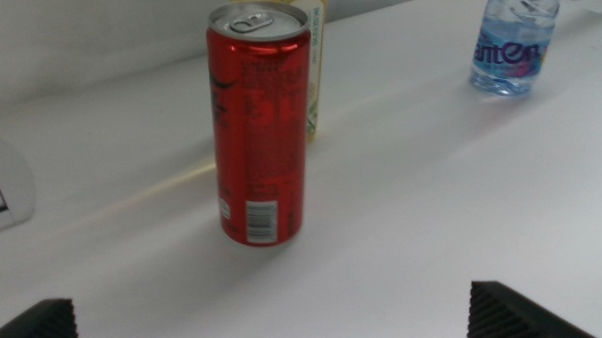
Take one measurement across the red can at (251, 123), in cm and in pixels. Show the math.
True span ≈ 5.0 cm
Endpoints: (214, 123), (305, 123)
Span in pixels = 305 − 214 = 91 px
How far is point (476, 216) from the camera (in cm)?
34.8
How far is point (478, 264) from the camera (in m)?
0.32
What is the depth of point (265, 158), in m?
0.28
